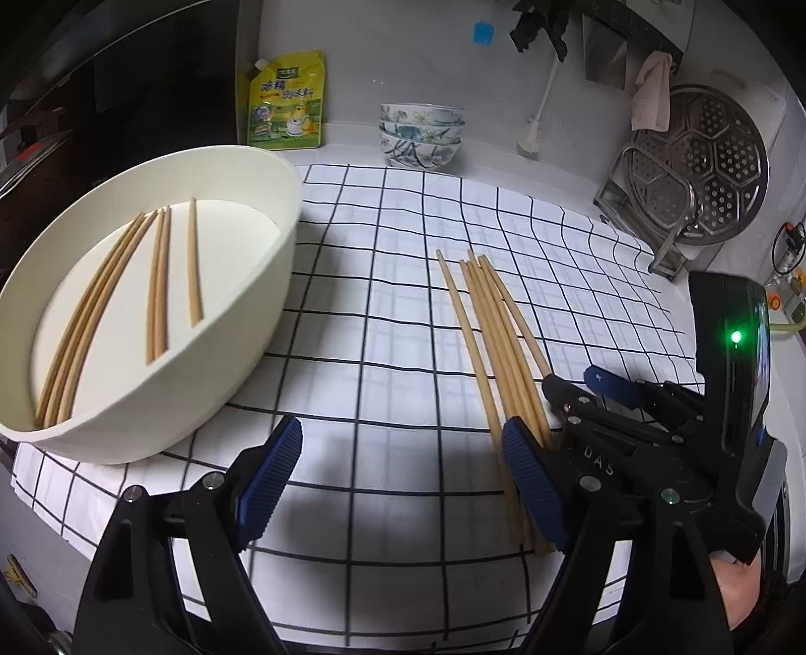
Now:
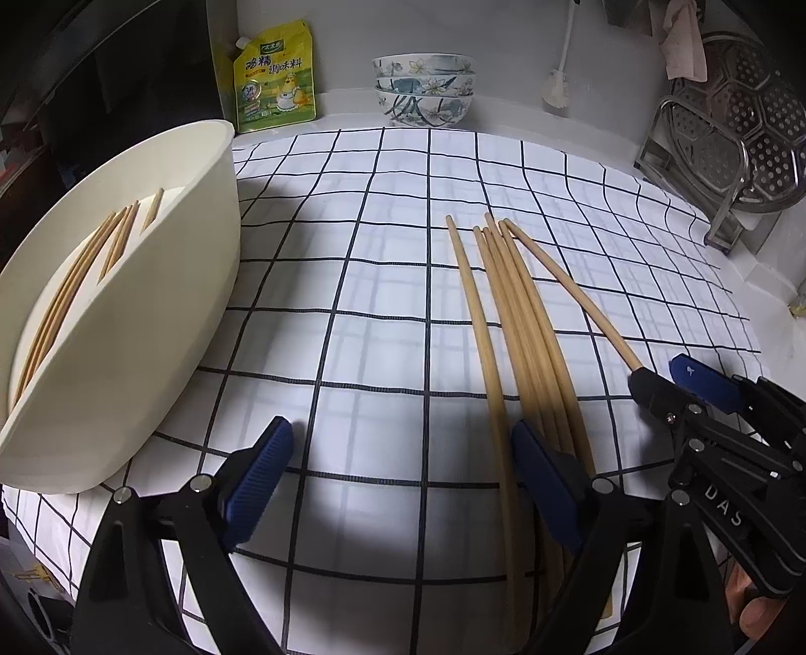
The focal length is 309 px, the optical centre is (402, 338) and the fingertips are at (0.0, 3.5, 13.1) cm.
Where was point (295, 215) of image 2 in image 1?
[323, 240]
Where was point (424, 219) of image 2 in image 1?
[422, 251]
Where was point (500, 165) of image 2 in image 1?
[479, 207]
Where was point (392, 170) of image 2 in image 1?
[395, 207]
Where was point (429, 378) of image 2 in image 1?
[436, 364]
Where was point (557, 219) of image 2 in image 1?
[521, 255]
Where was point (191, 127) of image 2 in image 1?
[231, 150]
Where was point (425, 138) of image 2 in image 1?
[420, 180]
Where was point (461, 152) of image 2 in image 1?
[448, 195]
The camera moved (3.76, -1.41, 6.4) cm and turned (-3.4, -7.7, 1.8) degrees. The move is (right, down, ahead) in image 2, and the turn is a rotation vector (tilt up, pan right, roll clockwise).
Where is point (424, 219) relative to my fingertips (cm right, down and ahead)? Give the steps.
Same point in image 1: (422, 251)
Lens distortion: small
Corrected for the turn = (422, 251) rotated by (3.4, 7.7, -1.8) degrees = (462, 228)
Parallax in x = 462 - 424 = 38 px
Pixels from centre = 462 - 402 = 60 px
Depth = (focal length * move right - pixels from centre * move ahead) / parallax = (309 * 3.76 - 60 * 6.4) / 38 = (1161.84 - 384) / 38 = 777.84 / 38 = 20.5 cm
Right of the camera ≈ 1.5 cm
Down from the camera ≈ -8.3 cm
Offset = (right, down, depth) - fingertips = (1.5, -8.3, 20.5) - (0.0, 3.5, 13.1) = (1.5, -11.8, 7.4) cm
Between the fingers? no
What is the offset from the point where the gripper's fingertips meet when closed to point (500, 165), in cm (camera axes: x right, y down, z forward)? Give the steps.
Same point in image 1: (479, 207)
Lens distortion: too large to triangulate
Depth ≈ 25.6 cm
Right of the camera ≈ 9.6 cm
Down from the camera ≈ -16.9 cm
Offset = (right, down, depth) - fingertips = (9.6, -16.9, 25.6) - (0.0, 3.5, 13.1) = (9.6, -20.4, 12.5) cm
Between the fingers? no
